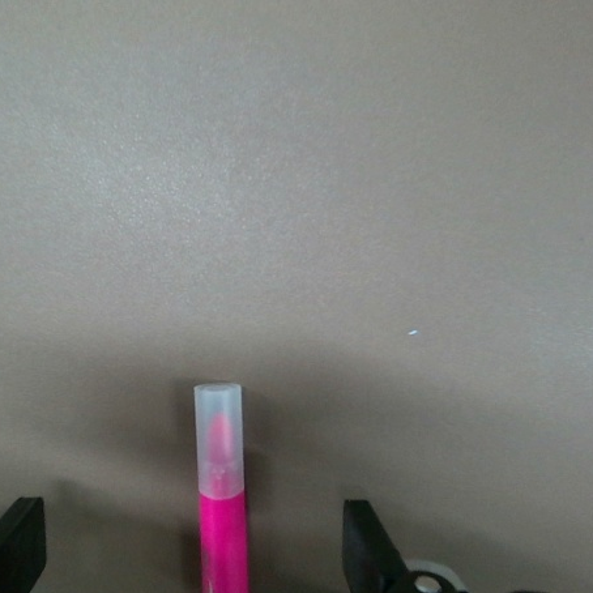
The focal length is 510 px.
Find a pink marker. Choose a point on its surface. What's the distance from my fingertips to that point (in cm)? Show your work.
Where the fingertips would meet: pixel (195, 510), depth ≈ 16.4 cm
Pink marker: pixel (216, 401), depth ≈ 16.2 cm
Ahead = object depth - fingertip depth = 16.2 - 16.4 = -0.2 cm
Right of the fingertips ≈ 0.7 cm
Down from the fingertips ≈ -3.6 cm
Total distance = sqrt(ahead^2 + right^2 + down^2) = sqrt((-0.2)^2 + 0.7^2 + (-3.6)^2) = 3.7 cm
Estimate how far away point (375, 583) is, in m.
0.116
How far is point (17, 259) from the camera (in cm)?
16.6
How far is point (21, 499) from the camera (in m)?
0.146
